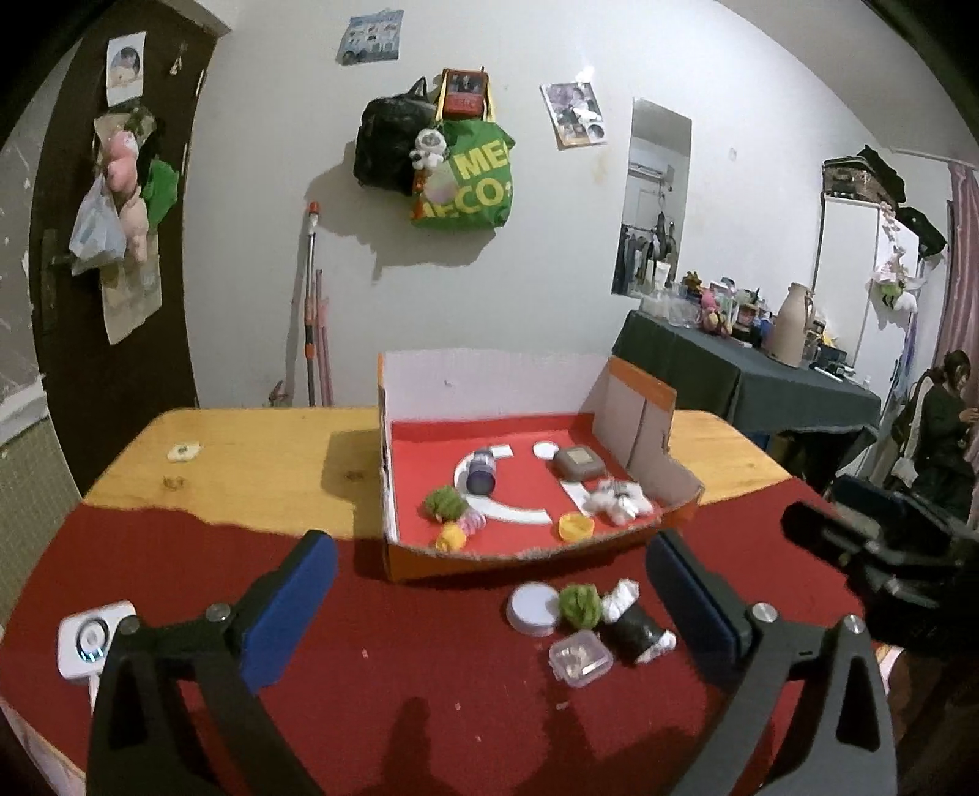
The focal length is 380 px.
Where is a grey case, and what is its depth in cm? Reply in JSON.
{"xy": [579, 461], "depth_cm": 38.9}
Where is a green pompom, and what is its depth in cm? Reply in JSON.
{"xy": [580, 604], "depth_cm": 22.1}
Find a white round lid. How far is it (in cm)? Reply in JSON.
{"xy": [532, 605], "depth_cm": 23.4}
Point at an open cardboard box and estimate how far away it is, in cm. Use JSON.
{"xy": [423, 561], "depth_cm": 23.7}
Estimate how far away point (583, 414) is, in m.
0.47
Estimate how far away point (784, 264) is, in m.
1.32
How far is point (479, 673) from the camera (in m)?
0.20
